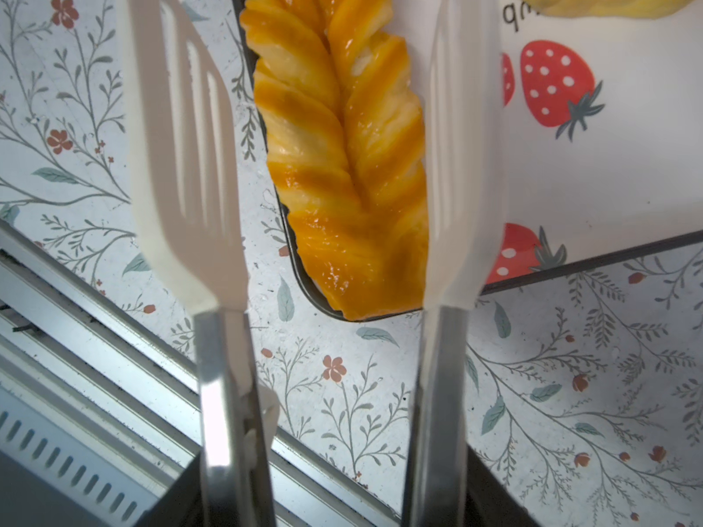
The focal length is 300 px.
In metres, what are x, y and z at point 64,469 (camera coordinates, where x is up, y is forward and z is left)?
(-0.141, 0.209, 0.211)

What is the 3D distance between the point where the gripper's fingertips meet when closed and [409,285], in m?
0.088

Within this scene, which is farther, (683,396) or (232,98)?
(683,396)

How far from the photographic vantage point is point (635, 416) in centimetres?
23.2

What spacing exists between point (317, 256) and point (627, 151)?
0.221m

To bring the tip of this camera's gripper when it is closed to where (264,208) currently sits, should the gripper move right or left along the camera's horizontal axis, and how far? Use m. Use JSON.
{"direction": "left", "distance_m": 0.054}

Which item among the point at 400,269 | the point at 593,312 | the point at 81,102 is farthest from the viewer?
the point at 593,312

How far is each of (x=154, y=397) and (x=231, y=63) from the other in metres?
0.225

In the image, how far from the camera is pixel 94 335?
0.202 metres

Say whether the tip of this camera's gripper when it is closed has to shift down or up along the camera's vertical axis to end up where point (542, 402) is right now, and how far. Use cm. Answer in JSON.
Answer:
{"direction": "down", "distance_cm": 4.7}

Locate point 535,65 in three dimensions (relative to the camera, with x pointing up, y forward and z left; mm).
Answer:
(123, 198, -121)

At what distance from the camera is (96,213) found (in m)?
0.194

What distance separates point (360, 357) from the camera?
0.215m

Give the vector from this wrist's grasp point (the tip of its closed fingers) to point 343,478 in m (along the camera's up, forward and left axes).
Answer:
(-0.102, 0.128, 0.001)

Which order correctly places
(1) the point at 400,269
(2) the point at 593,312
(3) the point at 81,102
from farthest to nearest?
(2) the point at 593,312
(3) the point at 81,102
(1) the point at 400,269

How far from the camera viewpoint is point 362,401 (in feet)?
0.716

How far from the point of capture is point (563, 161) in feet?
0.676

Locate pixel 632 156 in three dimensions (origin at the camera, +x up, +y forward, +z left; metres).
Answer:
(0.068, 0.208, -0.191)

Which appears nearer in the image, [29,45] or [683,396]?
[29,45]

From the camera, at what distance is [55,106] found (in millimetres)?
185

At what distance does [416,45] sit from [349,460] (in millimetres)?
276

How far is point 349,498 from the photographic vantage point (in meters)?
0.225

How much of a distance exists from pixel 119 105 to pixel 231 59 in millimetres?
81

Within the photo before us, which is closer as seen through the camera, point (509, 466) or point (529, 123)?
point (529, 123)

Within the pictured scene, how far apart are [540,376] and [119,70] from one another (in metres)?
0.355

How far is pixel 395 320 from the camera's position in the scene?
21.3cm
